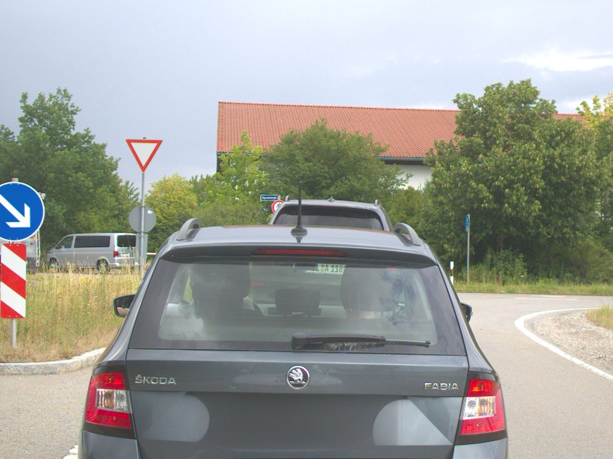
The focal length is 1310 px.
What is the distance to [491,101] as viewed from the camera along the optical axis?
52.7 m

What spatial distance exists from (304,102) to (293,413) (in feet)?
249

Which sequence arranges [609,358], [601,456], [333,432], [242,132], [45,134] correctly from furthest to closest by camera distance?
1. [242,132]
2. [45,134]
3. [609,358]
4. [601,456]
5. [333,432]

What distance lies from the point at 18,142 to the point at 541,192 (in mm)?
27743

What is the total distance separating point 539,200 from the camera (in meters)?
51.6

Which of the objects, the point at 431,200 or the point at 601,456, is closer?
the point at 601,456

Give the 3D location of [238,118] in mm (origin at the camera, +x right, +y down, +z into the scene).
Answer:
(-3929, -6364, 75537)

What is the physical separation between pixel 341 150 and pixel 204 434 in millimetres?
53884

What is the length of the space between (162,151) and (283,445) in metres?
24.6

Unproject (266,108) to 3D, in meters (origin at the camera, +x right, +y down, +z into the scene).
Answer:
(-2.41, -7.18, 78.46)

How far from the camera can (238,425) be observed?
14.9ft

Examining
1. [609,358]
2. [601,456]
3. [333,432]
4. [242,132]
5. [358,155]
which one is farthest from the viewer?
[242,132]

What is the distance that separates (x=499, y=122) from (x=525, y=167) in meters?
3.09

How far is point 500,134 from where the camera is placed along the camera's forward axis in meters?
51.9

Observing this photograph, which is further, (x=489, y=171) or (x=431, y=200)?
(x=431, y=200)

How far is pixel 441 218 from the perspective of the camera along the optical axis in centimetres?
5467

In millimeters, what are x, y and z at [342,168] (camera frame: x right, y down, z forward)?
(1592, -2696, 58317)

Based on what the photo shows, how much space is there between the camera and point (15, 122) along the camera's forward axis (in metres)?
68.0

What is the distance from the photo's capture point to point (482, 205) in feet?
168

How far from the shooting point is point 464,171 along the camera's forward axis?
172 ft

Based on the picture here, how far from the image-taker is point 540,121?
5308cm

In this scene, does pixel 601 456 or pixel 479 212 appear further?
pixel 479 212

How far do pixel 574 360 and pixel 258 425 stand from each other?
479 inches
